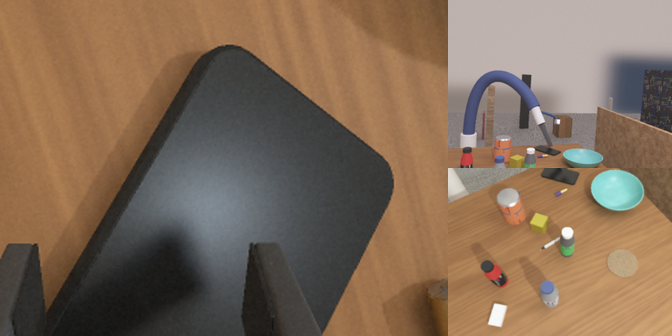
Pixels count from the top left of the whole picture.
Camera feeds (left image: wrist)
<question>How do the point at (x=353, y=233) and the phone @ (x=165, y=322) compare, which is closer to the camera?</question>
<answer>The phone @ (x=165, y=322).</answer>
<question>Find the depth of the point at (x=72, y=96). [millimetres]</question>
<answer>131 millimetres.</answer>
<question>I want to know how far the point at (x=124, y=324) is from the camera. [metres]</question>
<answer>0.128 metres.</answer>
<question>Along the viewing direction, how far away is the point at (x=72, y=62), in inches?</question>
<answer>5.1 inches.</answer>
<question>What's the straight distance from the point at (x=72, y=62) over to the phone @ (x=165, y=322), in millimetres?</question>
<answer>66 millimetres.</answer>
